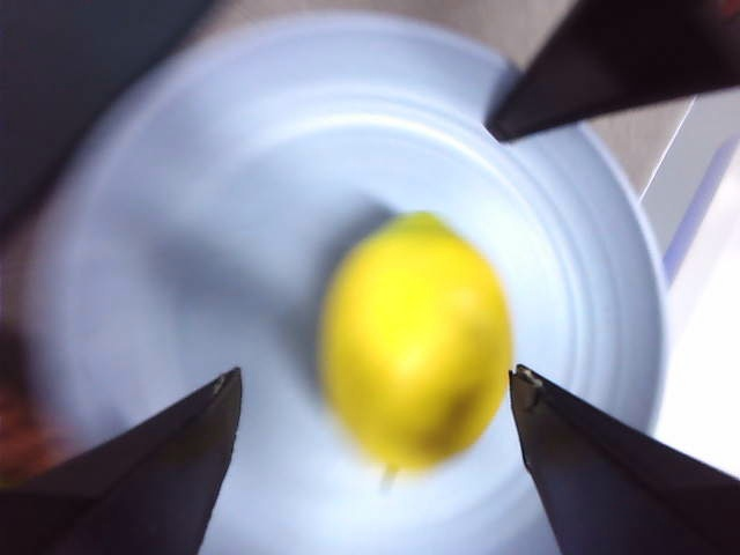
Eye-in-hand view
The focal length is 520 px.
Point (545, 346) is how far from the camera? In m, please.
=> 0.236
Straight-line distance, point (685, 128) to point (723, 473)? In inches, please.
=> 11.6
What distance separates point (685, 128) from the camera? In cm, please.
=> 31.5
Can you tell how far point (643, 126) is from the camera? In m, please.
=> 0.302
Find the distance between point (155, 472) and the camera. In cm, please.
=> 8.7
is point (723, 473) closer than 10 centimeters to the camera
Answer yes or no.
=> Yes.
